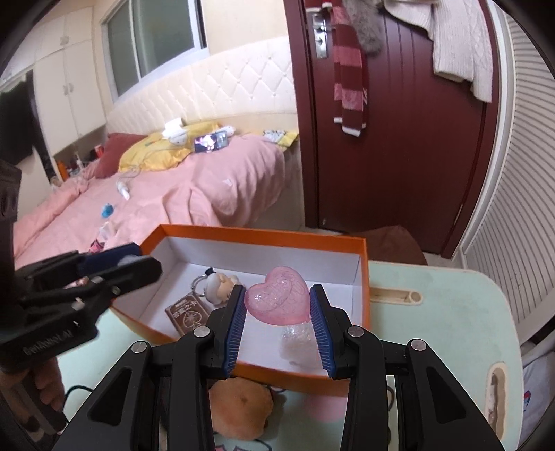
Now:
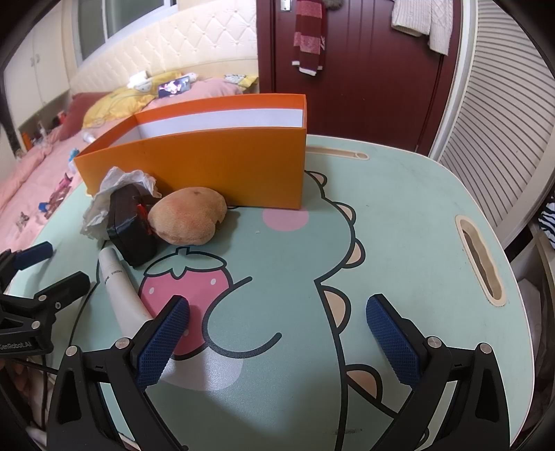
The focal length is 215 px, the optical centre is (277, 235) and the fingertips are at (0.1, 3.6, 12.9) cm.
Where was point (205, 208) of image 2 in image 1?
[253, 421]
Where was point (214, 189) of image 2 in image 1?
[260, 383]
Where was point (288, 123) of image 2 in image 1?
[345, 277]
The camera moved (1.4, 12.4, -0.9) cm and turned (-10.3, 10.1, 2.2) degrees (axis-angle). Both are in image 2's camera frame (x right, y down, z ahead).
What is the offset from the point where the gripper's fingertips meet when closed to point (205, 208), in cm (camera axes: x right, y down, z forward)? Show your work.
Same point in image 1: (253, 421)
Lens distortion: too large to triangulate
Depth by eye ≈ 13.0 cm
Right of the camera ≈ -4.6 cm
Down from the camera ≈ -1.7 cm
Offset = (right, down, depth) - fingertips = (-4.6, -1.7, 13.0) - (0.1, 3.6, 12.9) = (-4.7, -5.3, 0.1) cm
Would closing now pinch that exact spot? no
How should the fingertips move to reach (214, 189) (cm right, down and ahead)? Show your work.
Same point in image 1: (260, 383)
Lens distortion: too large to triangulate
Depth by eye ≈ 15.9 cm
Right of the camera ≈ -4.9 cm
Down from the camera ≈ -3.6 cm
Offset = (right, down, depth) - fingertips = (-4.9, -3.6, 15.9) - (0.1, 3.6, 12.9) = (-5.0, -7.2, 3.0) cm
Would closing now pinch that exact spot? no
